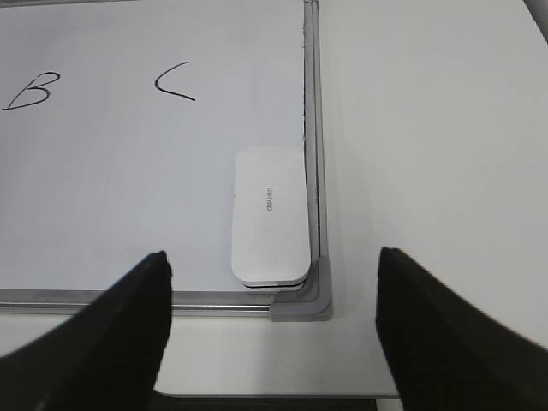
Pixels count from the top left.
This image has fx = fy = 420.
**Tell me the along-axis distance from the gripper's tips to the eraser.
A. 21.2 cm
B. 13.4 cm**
A

